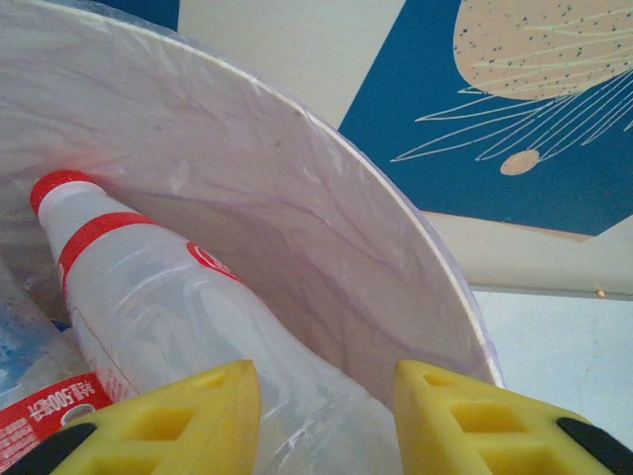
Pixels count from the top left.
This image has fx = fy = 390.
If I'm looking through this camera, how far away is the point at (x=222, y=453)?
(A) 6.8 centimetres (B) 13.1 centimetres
(A)

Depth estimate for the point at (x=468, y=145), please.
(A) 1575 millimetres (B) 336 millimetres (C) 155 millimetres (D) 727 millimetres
(B)

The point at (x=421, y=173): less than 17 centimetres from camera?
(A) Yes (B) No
(B)

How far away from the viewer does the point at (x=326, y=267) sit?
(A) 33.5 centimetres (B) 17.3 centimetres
(B)

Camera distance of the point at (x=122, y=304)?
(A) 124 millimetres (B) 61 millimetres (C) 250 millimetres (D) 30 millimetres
(A)

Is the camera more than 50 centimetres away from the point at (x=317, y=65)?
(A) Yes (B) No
(B)

